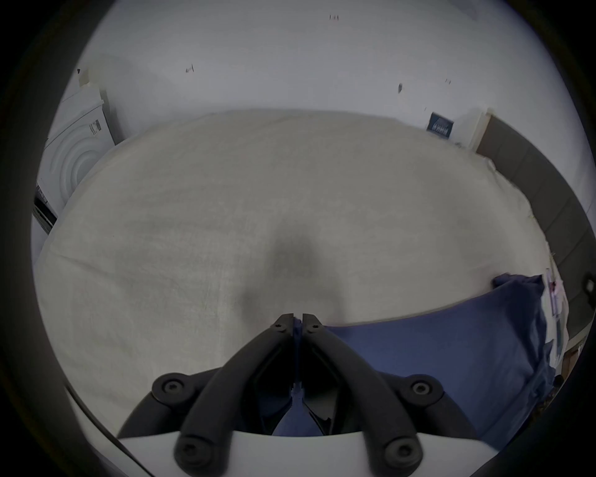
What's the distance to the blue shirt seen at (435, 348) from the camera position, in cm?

Somewhere near 11.7 cm.

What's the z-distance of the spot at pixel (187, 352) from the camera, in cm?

Around 11.2 cm.

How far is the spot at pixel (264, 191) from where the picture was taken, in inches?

Roughly 9.0 in.

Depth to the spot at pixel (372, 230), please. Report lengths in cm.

The spot at pixel (372, 230) sits about 19.5 cm away.

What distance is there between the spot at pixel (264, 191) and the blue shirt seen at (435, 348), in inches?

roughly 10.8 in

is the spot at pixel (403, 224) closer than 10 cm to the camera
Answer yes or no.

no

